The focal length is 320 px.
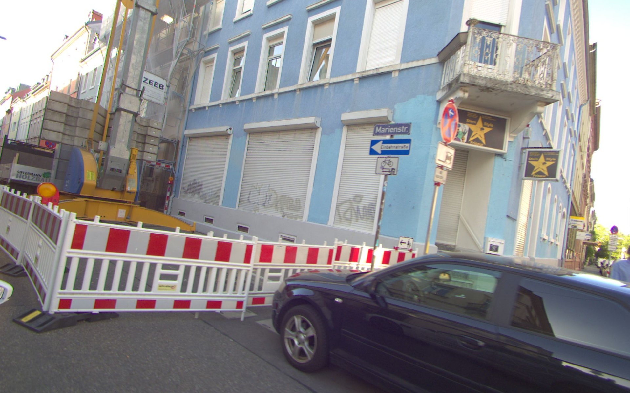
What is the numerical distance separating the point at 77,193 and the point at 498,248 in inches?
429

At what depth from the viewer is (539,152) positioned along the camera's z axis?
24.3ft

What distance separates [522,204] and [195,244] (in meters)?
9.02

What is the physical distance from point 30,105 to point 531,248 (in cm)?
6201

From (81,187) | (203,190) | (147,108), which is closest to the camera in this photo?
(81,187)

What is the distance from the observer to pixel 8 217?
18.0 ft

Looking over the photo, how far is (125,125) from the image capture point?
924 cm

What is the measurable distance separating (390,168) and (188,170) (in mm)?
10769

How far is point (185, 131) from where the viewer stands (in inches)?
549

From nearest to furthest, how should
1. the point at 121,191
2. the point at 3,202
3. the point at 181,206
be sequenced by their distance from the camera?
the point at 3,202, the point at 121,191, the point at 181,206

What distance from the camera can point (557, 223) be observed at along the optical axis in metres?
15.7

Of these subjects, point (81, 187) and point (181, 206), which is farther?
point (181, 206)

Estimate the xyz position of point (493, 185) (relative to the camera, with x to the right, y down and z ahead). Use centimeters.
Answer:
(390, -42, 714)

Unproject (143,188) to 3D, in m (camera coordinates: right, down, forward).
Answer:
(-9.00, -0.84, 16.86)

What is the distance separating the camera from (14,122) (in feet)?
179

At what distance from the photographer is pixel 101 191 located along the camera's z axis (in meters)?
9.54

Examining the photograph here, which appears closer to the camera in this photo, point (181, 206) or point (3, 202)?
point (3, 202)

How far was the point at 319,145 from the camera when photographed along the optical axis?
361 inches

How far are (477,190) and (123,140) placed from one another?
31.5 ft

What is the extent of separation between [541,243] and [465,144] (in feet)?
24.5

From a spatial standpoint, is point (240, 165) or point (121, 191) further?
point (240, 165)

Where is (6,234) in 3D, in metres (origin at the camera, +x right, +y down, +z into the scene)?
(-5.14, 0.47, 5.37)

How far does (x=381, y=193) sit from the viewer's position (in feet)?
25.2
